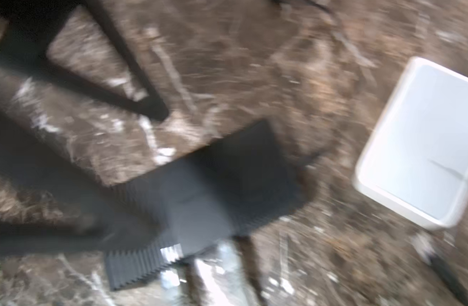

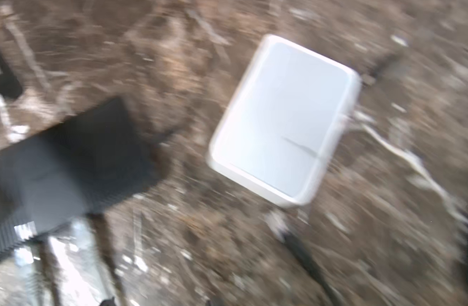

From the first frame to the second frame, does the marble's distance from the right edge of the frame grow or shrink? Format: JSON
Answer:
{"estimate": "grow"}
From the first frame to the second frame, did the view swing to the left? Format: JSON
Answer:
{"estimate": "no"}
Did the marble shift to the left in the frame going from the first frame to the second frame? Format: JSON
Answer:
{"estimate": "yes"}
